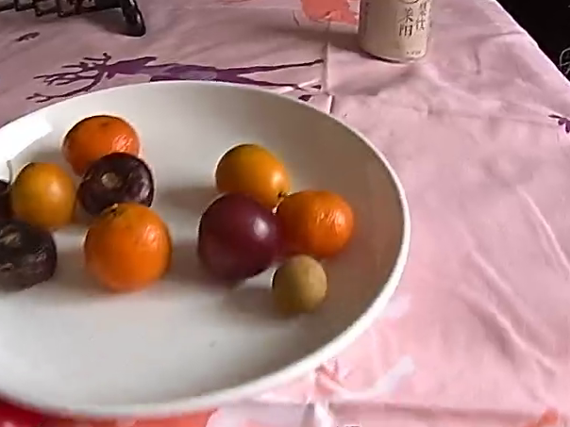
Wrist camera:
Relative to the white oval plate at x=179, y=345, is steering to the right a move away from or toward it?
Away from.

Which side of the image centre has room free of the orange fruit at x=126, y=247, left or right?
Right.

